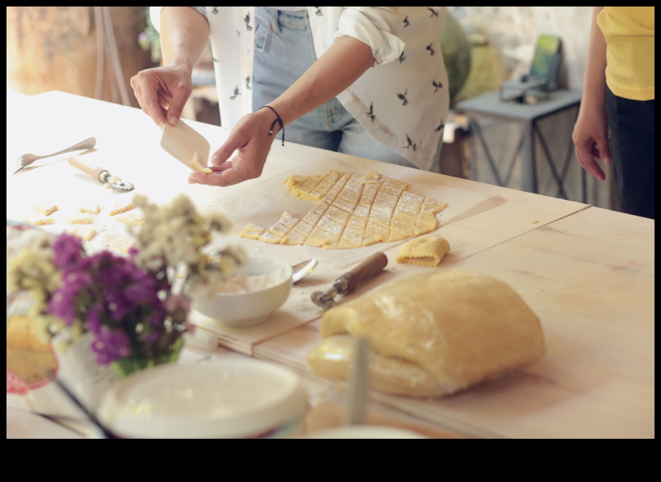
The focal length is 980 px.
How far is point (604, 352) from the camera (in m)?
1.194
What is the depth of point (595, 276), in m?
1.361
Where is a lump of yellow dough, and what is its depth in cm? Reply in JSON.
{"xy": [438, 331], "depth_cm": 109.4}
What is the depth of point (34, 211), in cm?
165.8
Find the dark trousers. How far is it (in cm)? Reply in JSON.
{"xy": [632, 152], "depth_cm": 188.0}
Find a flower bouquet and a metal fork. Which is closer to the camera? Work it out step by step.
Flower bouquet: at (126, 286), depth ≈ 100.9 cm
Metal fork: at (33, 158), depth ≈ 187.2 cm
Comparison: 100.9 < 187.2
Closer: flower bouquet
